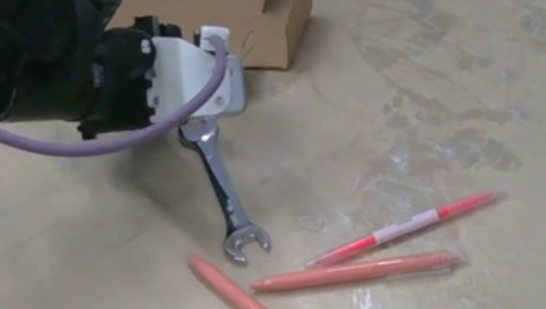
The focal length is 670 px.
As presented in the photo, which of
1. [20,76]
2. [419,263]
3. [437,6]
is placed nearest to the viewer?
[20,76]

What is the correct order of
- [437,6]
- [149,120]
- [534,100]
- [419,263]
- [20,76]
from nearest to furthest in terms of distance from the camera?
[20,76] → [419,263] → [149,120] → [534,100] → [437,6]

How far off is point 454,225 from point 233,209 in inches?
6.46

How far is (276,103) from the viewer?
23.82 inches

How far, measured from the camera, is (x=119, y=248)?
0.517 meters

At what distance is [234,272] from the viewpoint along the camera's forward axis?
0.480 metres

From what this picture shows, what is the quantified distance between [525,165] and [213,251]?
0.794ft

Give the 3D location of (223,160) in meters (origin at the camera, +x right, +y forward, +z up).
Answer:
(-0.042, 0.562, -0.006)

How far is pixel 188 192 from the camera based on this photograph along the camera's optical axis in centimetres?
54.6

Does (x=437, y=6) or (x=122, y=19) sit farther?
(x=122, y=19)

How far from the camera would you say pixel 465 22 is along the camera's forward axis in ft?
2.099

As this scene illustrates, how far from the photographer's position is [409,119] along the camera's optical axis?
56.1 cm

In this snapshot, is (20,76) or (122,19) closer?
(20,76)

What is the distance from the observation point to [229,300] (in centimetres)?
45.7

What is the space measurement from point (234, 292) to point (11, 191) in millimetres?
251

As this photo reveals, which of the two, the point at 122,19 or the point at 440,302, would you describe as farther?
the point at 122,19

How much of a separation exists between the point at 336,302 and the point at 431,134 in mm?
172

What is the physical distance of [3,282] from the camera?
0.514 m

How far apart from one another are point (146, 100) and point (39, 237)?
0.154m

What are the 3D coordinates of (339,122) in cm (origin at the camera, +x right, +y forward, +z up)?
(5.6, 57.2, 2.6)

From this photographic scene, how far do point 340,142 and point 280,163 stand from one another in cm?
5.3

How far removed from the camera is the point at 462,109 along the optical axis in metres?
0.556

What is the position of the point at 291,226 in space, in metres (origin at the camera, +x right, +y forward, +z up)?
(0.013, 0.501, -0.055)
